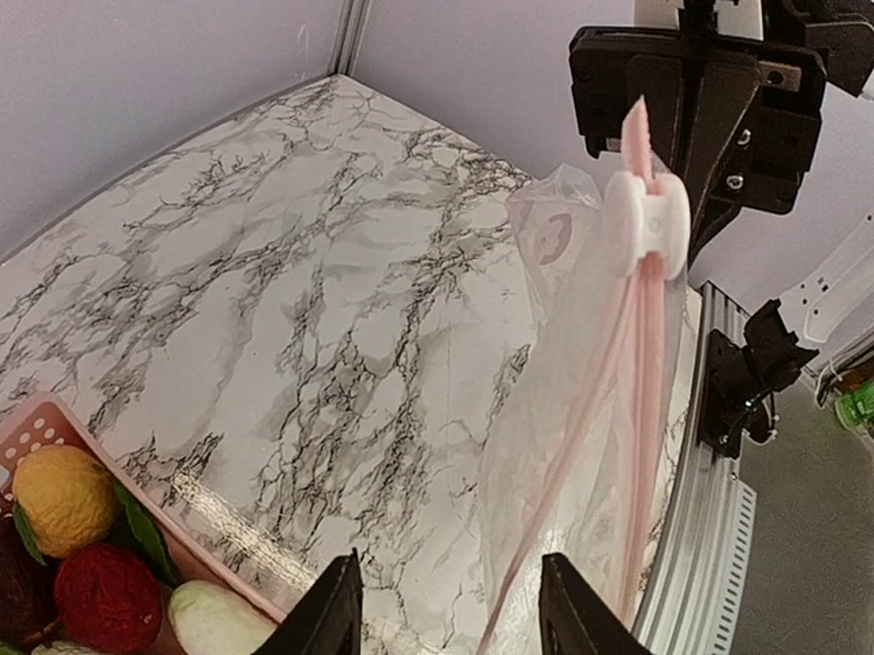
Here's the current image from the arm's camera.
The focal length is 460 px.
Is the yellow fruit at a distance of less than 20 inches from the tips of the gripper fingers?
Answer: Yep.
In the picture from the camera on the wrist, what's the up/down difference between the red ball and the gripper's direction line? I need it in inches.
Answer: Down 4.7 inches.
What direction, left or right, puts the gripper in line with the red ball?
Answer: Left.
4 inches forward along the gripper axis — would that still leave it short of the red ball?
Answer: Nope.
